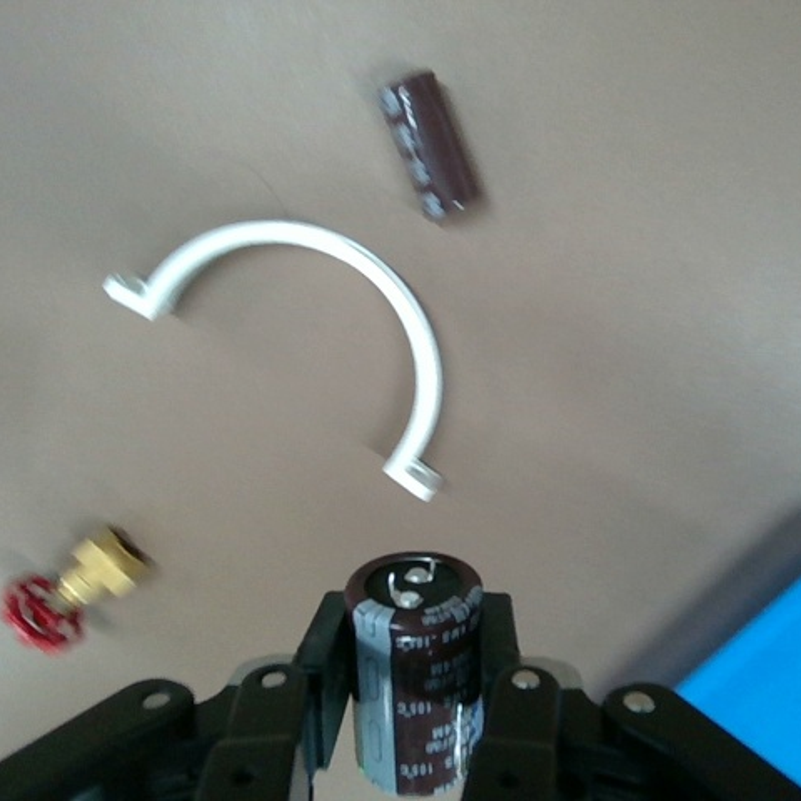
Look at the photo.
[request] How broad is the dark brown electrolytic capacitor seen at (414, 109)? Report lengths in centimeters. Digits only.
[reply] 2.8
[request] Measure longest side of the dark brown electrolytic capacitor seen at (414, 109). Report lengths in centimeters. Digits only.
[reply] 6.2
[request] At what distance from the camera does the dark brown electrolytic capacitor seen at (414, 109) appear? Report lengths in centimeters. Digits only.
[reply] 28.9
